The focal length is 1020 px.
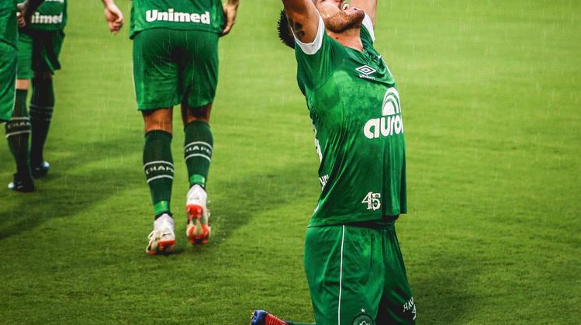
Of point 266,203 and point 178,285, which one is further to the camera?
point 266,203

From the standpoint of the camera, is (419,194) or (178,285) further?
(419,194)

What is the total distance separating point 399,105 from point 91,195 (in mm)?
3613

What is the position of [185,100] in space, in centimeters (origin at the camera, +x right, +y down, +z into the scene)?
(-66, -39, 646)

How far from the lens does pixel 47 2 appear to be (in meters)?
7.57

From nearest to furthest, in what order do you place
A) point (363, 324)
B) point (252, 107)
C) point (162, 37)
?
point (363, 324) < point (162, 37) < point (252, 107)

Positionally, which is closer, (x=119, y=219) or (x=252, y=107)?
(x=119, y=219)

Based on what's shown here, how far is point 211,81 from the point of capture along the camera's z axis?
641cm

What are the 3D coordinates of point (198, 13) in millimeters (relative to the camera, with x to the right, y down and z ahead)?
(-566, -921, 6300)

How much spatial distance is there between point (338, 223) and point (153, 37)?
7.99ft

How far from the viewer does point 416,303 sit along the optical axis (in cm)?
538

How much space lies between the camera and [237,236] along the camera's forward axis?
652 cm

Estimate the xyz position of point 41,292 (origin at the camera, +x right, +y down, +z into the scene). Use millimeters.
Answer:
(-1324, 688, 5434)

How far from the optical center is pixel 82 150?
9029mm

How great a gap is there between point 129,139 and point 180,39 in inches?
135

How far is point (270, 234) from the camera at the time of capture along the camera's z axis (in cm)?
655

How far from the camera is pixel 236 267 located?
5.89 metres

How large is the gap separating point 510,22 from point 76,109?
360 inches

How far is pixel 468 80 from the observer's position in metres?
12.4

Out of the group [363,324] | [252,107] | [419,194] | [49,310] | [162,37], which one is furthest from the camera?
[252,107]

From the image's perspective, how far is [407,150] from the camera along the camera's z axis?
878cm

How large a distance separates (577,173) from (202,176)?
10.8 feet

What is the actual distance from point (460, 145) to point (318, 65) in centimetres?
499
